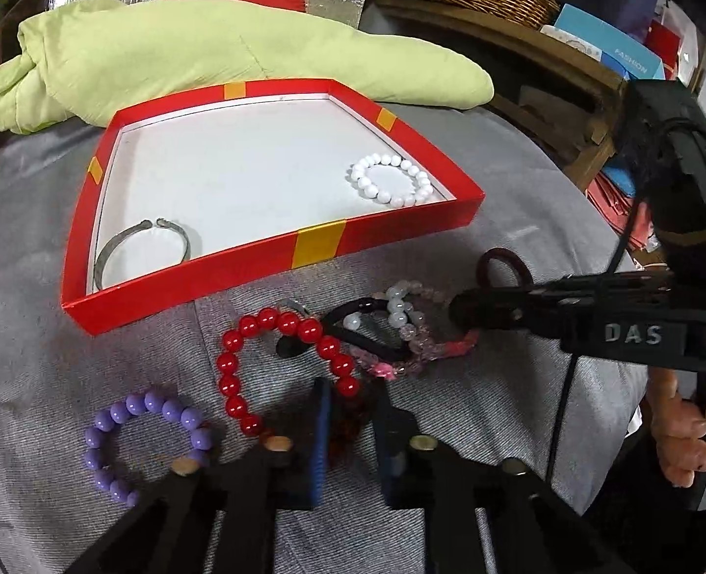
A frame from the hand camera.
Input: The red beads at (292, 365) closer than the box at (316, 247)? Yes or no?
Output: Yes.
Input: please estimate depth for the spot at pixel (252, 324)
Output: 4.6 inches.
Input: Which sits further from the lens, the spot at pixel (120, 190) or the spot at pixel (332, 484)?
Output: The spot at pixel (120, 190).
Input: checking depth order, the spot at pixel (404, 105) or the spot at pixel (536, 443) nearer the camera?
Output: The spot at pixel (536, 443).
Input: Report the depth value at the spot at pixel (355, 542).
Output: 3.4 inches.
